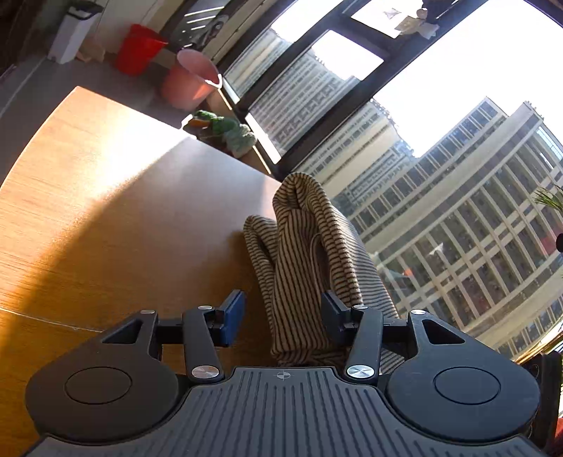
Q: For this image, determine the depth of pixel (363, 78).
1) 1.141 meters 2) 0.712 meters 3) 0.445 meters 4) 0.278 meters
A: 1
Q: For this image, determine the depth of pixel (359, 211).
1) 1.206 meters 2) 0.668 meters 3) 2.175 meters 4) 3.924 meters
A: 1
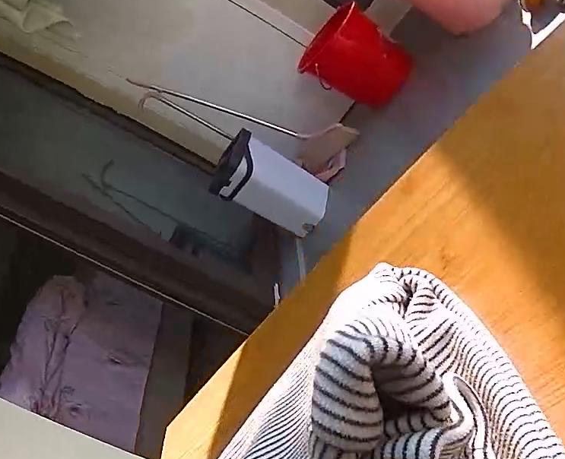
Q: For this image, determine the depth of pixel (141, 401).
1) 1.971 meters 2) 3.521 meters
A: 1
Q: For this image, determine the depth of pixel (11, 327).
1) 1.853 meters 2) 0.624 meters 3) 1.076 meters 4) 3.191 meters
A: 1
